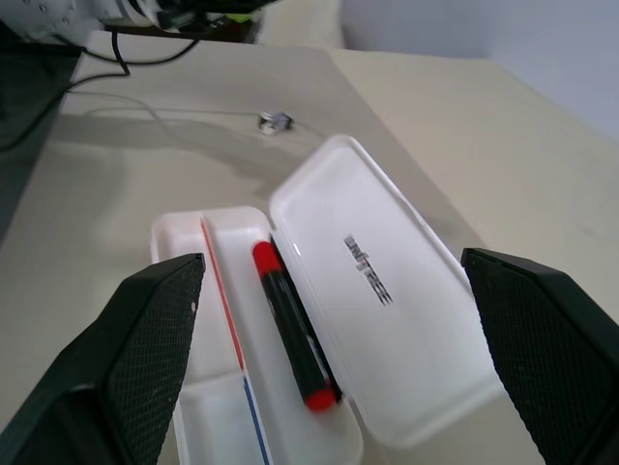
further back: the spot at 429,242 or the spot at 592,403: spot at 429,242
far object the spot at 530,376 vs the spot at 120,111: spot at 120,111
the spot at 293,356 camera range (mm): 221
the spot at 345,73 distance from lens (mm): 635
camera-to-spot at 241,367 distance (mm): 218
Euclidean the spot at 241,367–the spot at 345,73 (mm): 549
